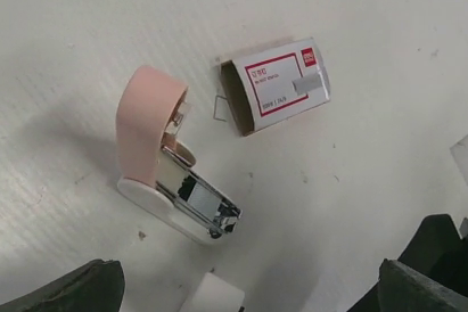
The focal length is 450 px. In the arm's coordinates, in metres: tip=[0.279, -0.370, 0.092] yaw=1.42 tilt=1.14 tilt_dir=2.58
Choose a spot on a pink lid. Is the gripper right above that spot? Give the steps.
Pink lid: pixel (155, 149)
Going straight down, the gripper lands at: (146, 268)
Offset right in the image ≈ -0.028 m, ignoring height (the point only appears right of the landing spot because of the viewpoint)
Offset up in the image ≈ 0.039 m
Image right, in the arm's axes = (cos(yaw), sin(yaw)) = (cos(1.42), sin(1.42)) = (0.150, 0.989)
Image up, in the arm's axes = (-sin(yaw), cos(yaw)) = (-0.989, 0.150)
Move = offset right × image right + offset up × image up = -0.028 × (0.150, 0.989) + 0.039 × (-0.989, 0.150) = (-0.043, -0.022) m
New position = tip + move = (0.279, -0.370) + (-0.043, -0.022) = (0.236, -0.392) m
Length of the move = √((-0.043)² + (-0.022)²) = 0.048 m
Lined up (within 0.02 m)? 0.048 ≥ 0.02, so no
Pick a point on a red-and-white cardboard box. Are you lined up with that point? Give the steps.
Red-and-white cardboard box: pixel (278, 84)
Going straight down, the gripper lands at: (146, 268)
Offset right in the image ≈ 0.066 m
Offset up in the image ≈ 0.099 m
Image right, in the arm's axes = (cos(yaw), sin(yaw)) = (cos(1.42), sin(1.42)) = (0.150, 0.989)
Image up, in the arm's axes = (-sin(yaw), cos(yaw)) = (-0.989, 0.150)
Move = offset right × image right + offset up × image up = 0.066 × (0.150, 0.989) + 0.099 × (-0.989, 0.150) = (-0.088, 0.080) m
New position = tip + move = (0.279, -0.370) + (-0.088, 0.080) = (0.191, -0.290) m
Length of the move = √((-0.088)² + 0.080²) = 0.119 m
Lined up (within 0.02 m)? 0.119 ≥ 0.02, so no
